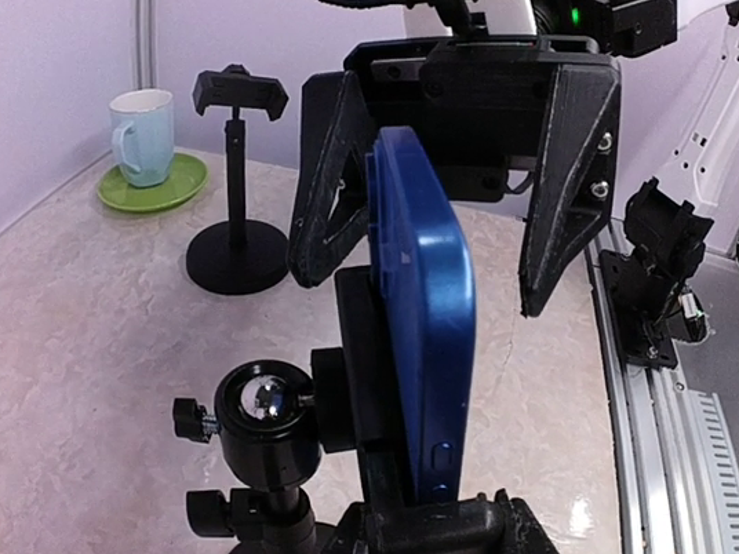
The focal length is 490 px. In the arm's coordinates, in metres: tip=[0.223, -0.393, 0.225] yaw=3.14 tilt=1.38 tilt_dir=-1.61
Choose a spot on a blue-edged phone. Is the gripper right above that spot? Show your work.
Blue-edged phone: at (421, 261)
Where the gripper would land: (436, 520)
Gap right in the image ≈ -0.012 m
Gap up in the image ≈ 0.010 m
Image right, in the arm's axes = (cos(yaw), sin(yaw)) = (cos(3.14), sin(3.14)) = (-1.000, 0.002)
Image up, in the arm's axes = (-sin(yaw), cos(yaw)) = (-0.002, -1.000)
Move = gap right × image right + gap up × image up = -0.012 × (-1.000, 0.002) + 0.010 × (-0.002, -1.000) = (0.012, -0.010) m
Goal = tip + move = (0.223, -0.393) + (0.012, -0.010) = (0.235, -0.403) m
Length of the move = √(0.012² + (-0.010)²) = 0.016 m
Lined up (within 0.02 m)? 0.016 < 0.02, so yes
